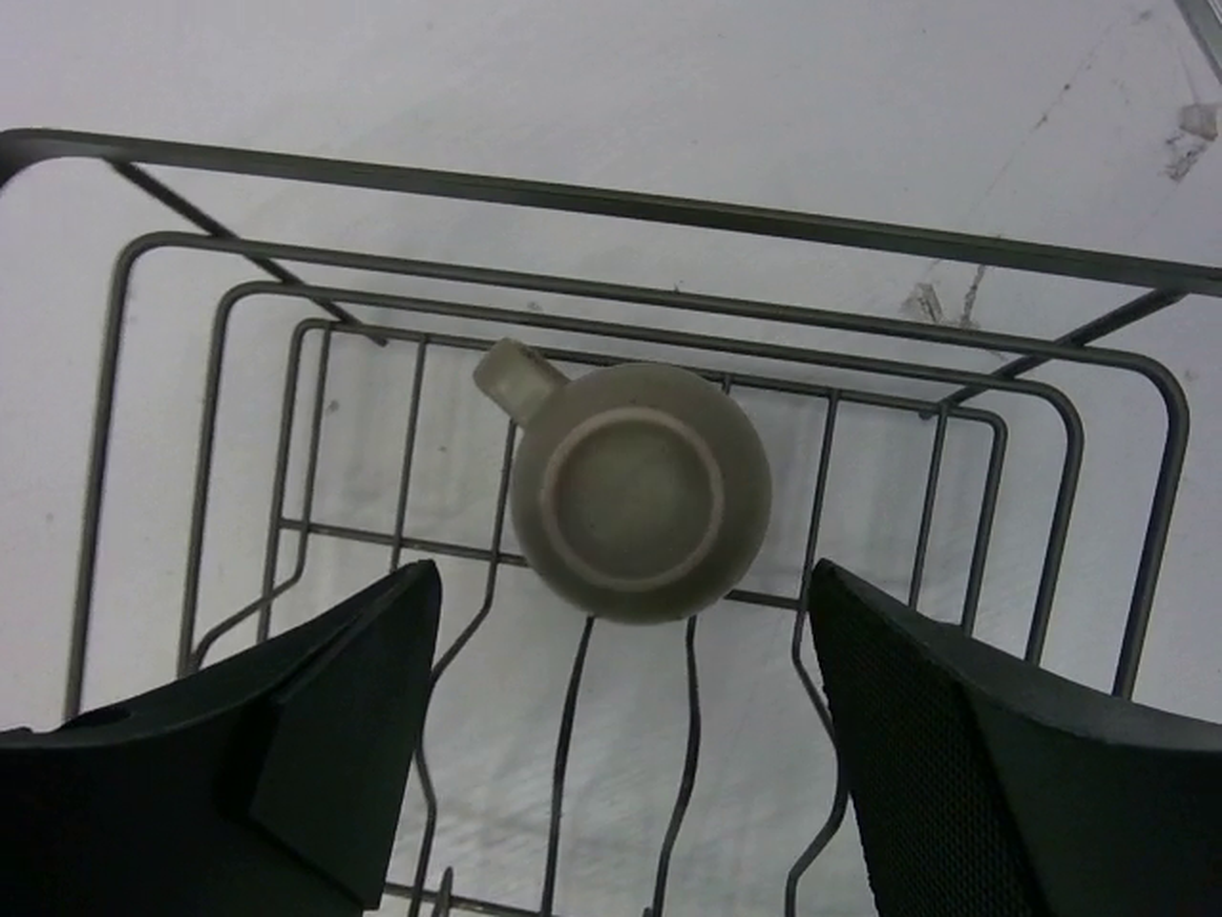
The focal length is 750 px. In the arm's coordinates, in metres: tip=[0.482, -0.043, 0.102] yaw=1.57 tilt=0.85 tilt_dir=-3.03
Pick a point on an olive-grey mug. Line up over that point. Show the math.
Olive-grey mug: at (640, 493)
Where the gripper would land: (628, 550)
Error right in the image ≈ 0.003 m
Error up in the image ≈ 0.012 m
Image right, in the arm's axes = (cos(yaw), sin(yaw)) = (cos(1.57), sin(1.57)) = (0.001, 1.000)
Image up, in the arm's axes = (-sin(yaw), cos(yaw)) = (-1.000, 0.001)
Move = error right · image right + error up · image up = 0.003 · (0.001, 1.000) + 0.012 · (-1.000, 0.001) = (-0.012, 0.003) m
Target = tip + move = (0.482, -0.043) + (-0.012, 0.003) = (0.470, -0.040) m
Length of the move = √((-0.012)² + 0.003²) = 0.012 m
Lined up before moving (within 0.02 m)? 0.012 < 0.02, so yes
